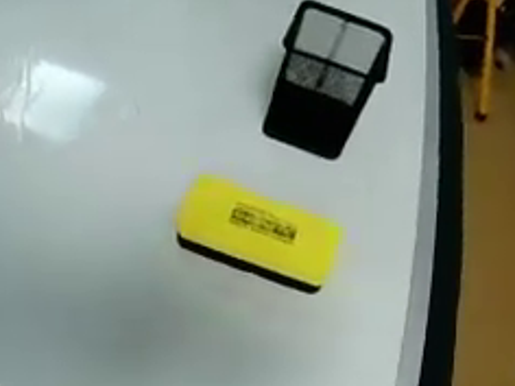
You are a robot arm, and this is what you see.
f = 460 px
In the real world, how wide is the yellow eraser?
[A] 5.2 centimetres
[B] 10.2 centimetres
[A]
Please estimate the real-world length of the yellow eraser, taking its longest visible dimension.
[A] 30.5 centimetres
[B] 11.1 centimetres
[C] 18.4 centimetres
[B]
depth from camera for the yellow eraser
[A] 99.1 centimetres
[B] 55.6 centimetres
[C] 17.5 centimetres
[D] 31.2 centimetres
[D]
